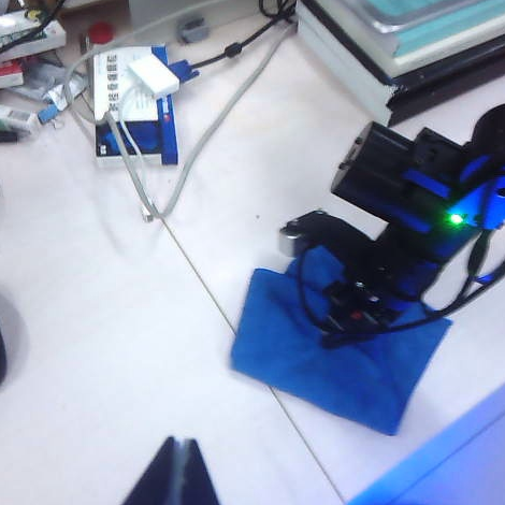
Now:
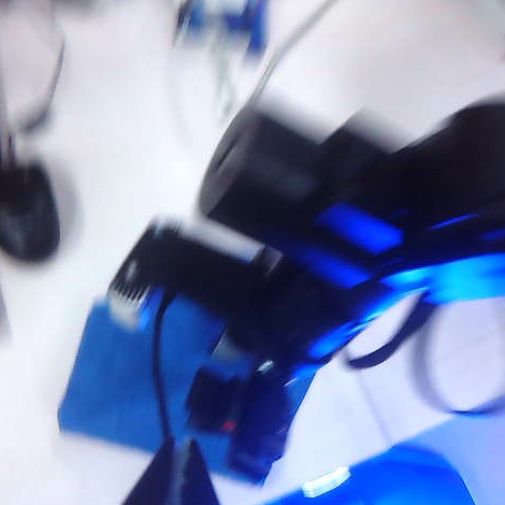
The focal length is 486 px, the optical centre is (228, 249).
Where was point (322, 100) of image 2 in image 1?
[235, 196]
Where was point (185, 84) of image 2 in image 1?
[111, 202]
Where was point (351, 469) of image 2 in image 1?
out of view
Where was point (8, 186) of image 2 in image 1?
out of view
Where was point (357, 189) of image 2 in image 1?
moved
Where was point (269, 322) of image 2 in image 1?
moved
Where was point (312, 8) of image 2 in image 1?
[213, 120]
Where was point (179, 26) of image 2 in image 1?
[99, 154]
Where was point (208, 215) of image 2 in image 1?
moved
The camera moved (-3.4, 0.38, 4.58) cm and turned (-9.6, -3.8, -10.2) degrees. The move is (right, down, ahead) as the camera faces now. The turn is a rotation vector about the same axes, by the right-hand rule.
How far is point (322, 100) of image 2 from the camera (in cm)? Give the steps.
Match in image 1: (235, 196)
Lens distortion: small
With the camera's turn undone = (235, 196) rotated by (9.6, 3.8, 10.2) degrees = (285, 116)
Disparity in x = 285 - 322 = -37 px
Pixels from centre = 285 - 228 = 57 px
Depth = (focal length * move right - pixels from centre * move ahead) / disparity = (486 * (-3.4) - 57 * 4.58) / (-37) = (-1652.4 - 261.06) / (-37) = -1913.46 / (-37) = 51.7 cm
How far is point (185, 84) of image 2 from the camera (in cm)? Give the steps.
Match in image 1: (111, 202)
Lens distortion: small
With the camera's turn undone = (111, 202) rotated by (9.6, 3.8, 10.2) degrees = (159, 101)
Disparity in x = 159 - 185 = -26 px
Pixels from centre = 159 - 228 = -69 px
Depth = (focal length * move right - pixels from centre * move ahead) / disparity = (486 * (-3.4) - (-69) * 4.58) / (-26) = (-1652.4 - (-316.02)) / (-26) = -1336.38 / (-26) = 51.4 cm
